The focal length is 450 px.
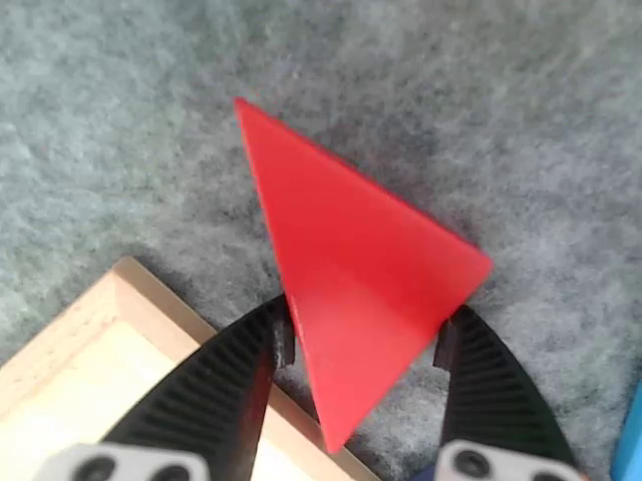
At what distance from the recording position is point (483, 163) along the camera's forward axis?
102mm

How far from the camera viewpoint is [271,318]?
11.1cm

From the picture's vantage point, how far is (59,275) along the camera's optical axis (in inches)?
5.01

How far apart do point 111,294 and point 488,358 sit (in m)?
0.091

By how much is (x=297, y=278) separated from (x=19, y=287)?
84 millimetres

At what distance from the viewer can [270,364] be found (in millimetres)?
107

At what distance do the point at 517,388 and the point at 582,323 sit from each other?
0.137 feet

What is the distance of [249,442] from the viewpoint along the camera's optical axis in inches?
3.55

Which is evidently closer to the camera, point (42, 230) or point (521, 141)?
point (521, 141)

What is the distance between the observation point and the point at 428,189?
0.106 m

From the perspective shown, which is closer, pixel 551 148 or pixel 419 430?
pixel 551 148

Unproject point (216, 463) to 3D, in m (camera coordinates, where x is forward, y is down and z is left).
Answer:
(0.076, 0.038, 0.017)

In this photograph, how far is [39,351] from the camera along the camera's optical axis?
0.127 metres

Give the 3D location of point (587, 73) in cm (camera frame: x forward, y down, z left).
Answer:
(9.1, -3.2, -5.4)

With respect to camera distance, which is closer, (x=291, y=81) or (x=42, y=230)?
(x=291, y=81)

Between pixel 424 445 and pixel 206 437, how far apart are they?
0.298 feet

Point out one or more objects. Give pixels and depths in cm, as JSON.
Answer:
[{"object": "red triangle", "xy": [351, 251], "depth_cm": 10.4}]

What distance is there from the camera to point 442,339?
112 mm
